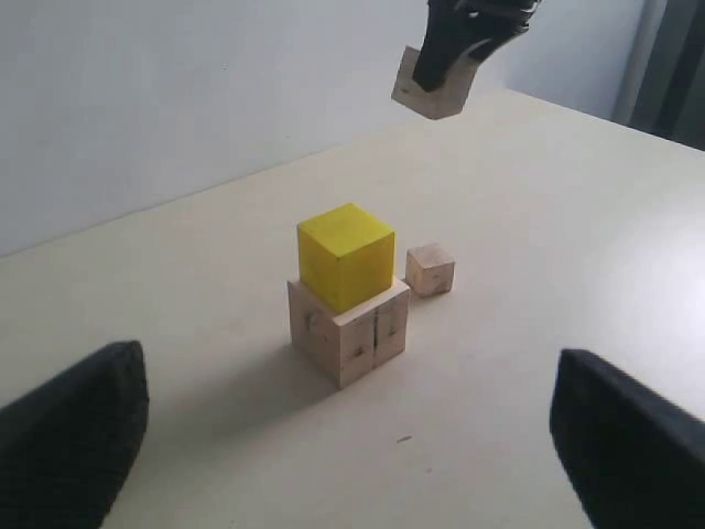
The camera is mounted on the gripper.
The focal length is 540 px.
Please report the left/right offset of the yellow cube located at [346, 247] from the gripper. 5 millimetres left, more or less.
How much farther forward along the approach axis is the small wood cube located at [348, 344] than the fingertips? Looks like 298 millimetres.
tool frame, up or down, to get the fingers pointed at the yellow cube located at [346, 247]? It's down.
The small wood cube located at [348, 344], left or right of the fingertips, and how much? Should be 3 millimetres left.
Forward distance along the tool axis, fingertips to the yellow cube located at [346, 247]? 298 millimetres along the approach axis.
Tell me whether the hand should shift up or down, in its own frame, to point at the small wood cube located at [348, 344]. You'd move down.
